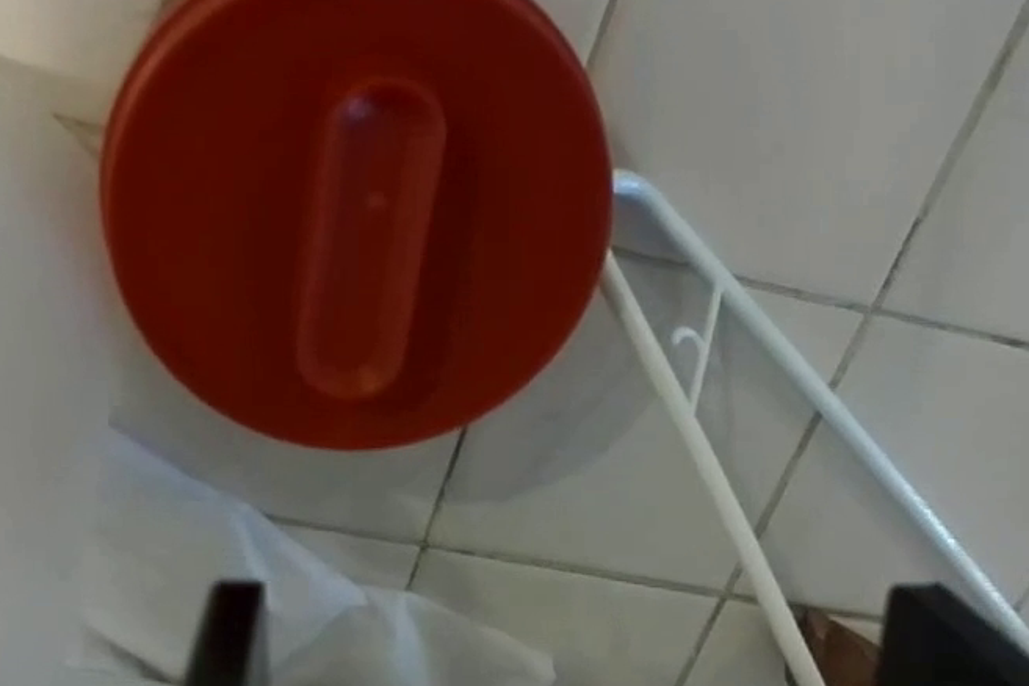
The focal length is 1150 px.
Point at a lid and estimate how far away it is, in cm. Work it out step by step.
Position in the image: (354, 154)
Opposite edges: (112, 252), (601, 130)
Span in pixels = √((601 - 112)² + (252 - 130)²) = 504 px
Actual span ≈ 11.1 cm
Depth = focal length · actual span / span in pixels = 1150 · 11.1 / 504 = 25.3 cm
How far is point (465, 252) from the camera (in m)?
0.267
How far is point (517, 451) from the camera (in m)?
0.371
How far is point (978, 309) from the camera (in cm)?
35.6
